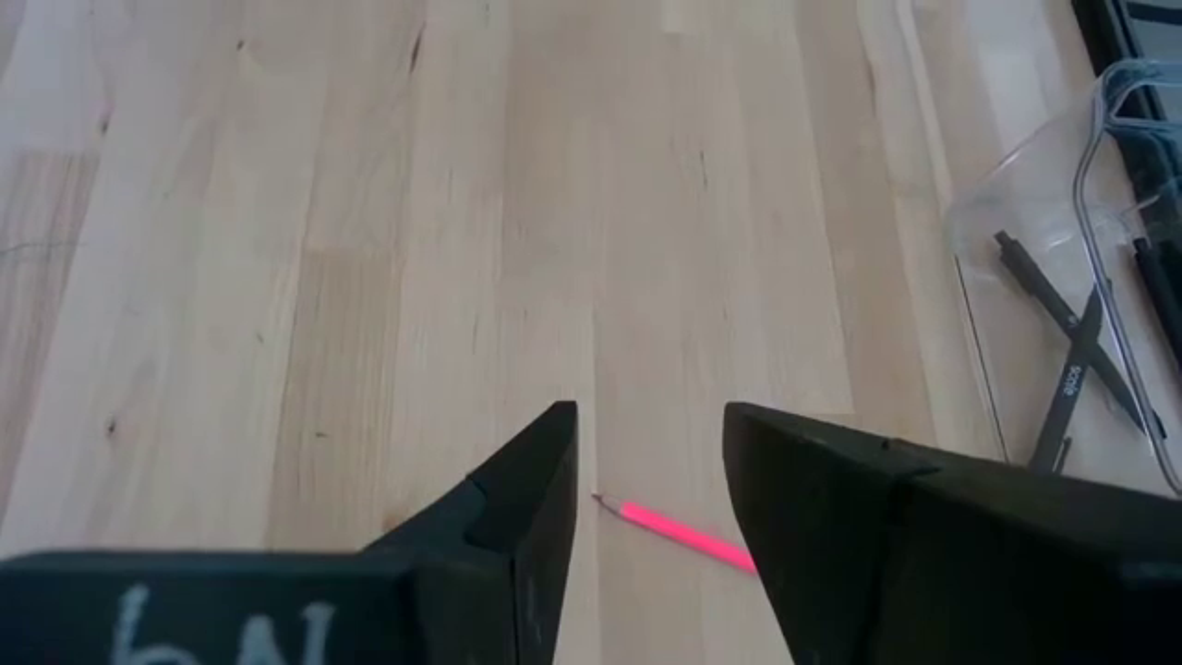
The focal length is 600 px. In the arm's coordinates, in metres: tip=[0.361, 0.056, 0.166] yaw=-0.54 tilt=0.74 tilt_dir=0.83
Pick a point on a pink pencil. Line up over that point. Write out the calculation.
Pink pencil: pixel (634, 514)
Going straight down, the gripper lands at: (538, 509)
Offset right in the image ≈ 0.045 m
Offset up in the image ≈ -0.002 m
Image right, in the arm's axes = (cos(yaw), sin(yaw)) = (cos(-0.54), sin(-0.54)) = (0.858, -0.514)
Image up, in the arm's axes = (-sin(yaw), cos(yaw)) = (0.514, 0.858)
Move = offset right × image right + offset up × image up = 0.045 × (0.858, -0.514) + (-0.002) × (0.514, 0.858) = (0.038, -0.025) m
Goal = tip + move = (0.361, 0.056) + (0.038, -0.025) = (0.399, 0.031) m
Length of the move = √(0.038² + (-0.025)²) = 0.045 m
Already lined up (within 0.02 m)? 0.045 ≥ 0.02, so no
